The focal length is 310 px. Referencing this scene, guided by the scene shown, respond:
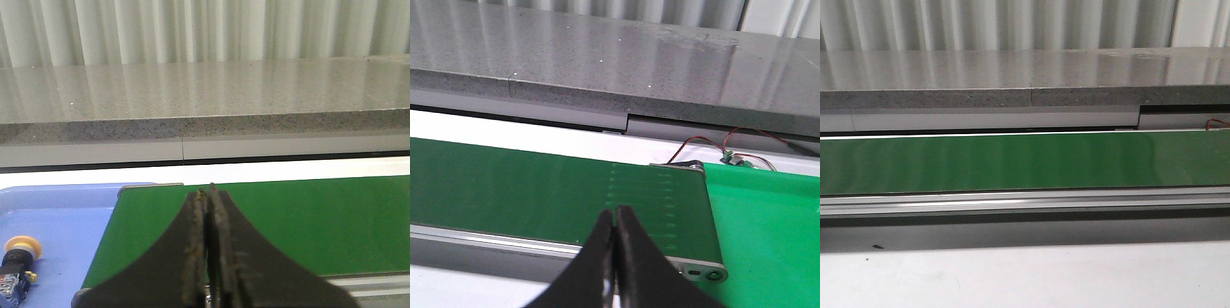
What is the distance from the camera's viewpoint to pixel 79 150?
21.58 inches

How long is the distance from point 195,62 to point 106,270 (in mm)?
841

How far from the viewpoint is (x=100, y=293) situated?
2.12 inches

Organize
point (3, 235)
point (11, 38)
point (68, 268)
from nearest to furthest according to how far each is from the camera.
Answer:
1. point (68, 268)
2. point (3, 235)
3. point (11, 38)

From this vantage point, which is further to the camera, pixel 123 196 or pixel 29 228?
pixel 29 228

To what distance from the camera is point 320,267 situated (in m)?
0.257

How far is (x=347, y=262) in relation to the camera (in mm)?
262

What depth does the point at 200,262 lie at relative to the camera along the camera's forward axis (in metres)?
0.068

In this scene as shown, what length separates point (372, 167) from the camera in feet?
1.762

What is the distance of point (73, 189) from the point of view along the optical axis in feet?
1.463

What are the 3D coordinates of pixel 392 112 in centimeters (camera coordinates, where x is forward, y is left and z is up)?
(53.1, -31.0, 4.8)

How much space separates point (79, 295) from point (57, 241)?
0.188 meters

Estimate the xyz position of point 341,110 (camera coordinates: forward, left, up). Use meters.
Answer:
(0.533, -0.228, 0.051)

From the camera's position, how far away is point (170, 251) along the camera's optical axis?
0.072m

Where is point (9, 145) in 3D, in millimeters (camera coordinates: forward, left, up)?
(537, 329, -7)

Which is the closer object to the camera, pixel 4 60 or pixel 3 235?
pixel 3 235

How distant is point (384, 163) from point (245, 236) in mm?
556

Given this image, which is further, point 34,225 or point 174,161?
point 174,161

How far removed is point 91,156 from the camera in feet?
1.821

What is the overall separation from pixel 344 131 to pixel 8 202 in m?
0.533

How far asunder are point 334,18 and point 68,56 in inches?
33.39

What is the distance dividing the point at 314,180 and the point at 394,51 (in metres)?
0.917

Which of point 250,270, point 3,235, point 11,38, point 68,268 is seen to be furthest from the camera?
point 11,38
